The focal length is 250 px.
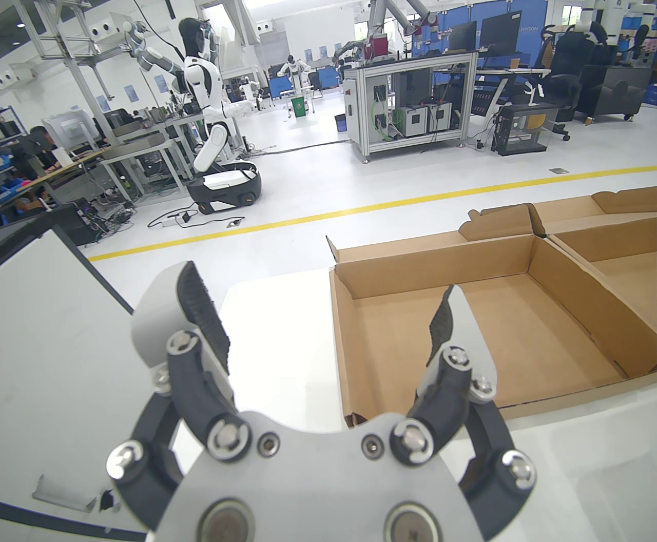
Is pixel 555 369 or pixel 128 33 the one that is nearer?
pixel 555 369

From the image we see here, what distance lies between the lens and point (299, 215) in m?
2.15

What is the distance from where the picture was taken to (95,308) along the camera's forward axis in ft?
1.43

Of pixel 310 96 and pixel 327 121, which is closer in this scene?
pixel 327 121

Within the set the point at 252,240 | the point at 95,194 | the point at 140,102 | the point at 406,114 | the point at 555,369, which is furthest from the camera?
the point at 140,102

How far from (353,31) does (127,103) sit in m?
4.41

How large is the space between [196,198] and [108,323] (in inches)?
88.22

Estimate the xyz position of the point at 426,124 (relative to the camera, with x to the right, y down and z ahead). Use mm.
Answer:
(1173, -1656, 2651)

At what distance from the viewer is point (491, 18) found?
202.0cm

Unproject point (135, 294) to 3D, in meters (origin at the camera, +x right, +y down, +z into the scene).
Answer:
(-1.331, 0.149, 1.725)

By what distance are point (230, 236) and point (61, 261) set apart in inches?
68.44

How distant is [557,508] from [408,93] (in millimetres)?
3481

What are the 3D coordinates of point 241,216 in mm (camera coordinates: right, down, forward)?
(-755, -555, 2348)

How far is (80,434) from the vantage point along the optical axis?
0.35 m

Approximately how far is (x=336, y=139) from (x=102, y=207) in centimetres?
346.0

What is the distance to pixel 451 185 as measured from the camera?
2107mm

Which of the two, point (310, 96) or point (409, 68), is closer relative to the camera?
point (409, 68)

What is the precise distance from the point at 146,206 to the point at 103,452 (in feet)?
11.58

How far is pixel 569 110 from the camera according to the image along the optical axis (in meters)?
2.52

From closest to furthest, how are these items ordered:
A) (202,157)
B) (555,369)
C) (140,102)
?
(555,369) < (202,157) < (140,102)

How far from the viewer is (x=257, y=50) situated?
533.1cm

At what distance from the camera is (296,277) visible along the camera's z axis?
1.604 ft

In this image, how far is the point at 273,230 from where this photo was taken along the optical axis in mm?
2027
